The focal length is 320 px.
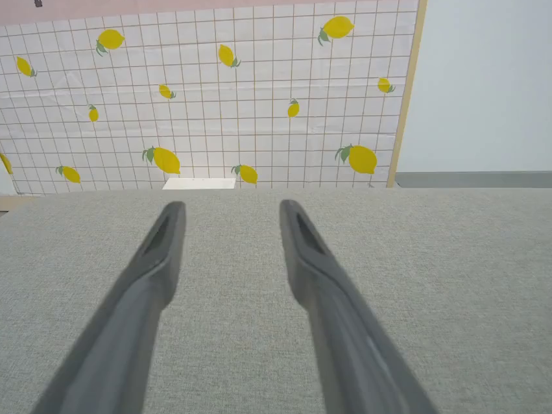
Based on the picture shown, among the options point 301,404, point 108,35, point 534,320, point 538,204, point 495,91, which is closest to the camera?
point 301,404

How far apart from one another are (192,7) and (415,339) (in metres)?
0.845

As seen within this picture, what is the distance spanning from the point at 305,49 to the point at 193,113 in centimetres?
35.2

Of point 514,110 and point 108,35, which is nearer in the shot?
point 108,35

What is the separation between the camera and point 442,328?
0.871ft

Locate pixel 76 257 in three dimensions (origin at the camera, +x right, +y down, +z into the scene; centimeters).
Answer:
(-21.8, 5.6, 31.8)

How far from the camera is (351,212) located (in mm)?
413

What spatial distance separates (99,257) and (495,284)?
0.378m

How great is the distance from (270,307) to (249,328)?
2.7 cm

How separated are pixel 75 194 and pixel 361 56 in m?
0.762

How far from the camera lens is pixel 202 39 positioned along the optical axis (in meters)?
0.796

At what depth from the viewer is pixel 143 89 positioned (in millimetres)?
852

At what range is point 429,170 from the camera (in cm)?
124.0

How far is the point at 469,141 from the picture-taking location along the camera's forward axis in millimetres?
1191

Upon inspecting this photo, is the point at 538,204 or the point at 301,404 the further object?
the point at 538,204

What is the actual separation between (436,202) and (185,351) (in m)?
0.367

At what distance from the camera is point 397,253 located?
343 mm

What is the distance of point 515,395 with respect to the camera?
0.225m

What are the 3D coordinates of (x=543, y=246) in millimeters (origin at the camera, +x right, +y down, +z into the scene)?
(268, 39, 363)

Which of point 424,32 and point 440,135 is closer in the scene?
point 424,32

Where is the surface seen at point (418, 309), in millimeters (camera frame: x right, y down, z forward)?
(111, 81, 280)

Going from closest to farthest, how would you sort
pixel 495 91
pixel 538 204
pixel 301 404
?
pixel 301 404 → pixel 538 204 → pixel 495 91

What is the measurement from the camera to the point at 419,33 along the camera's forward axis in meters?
0.828
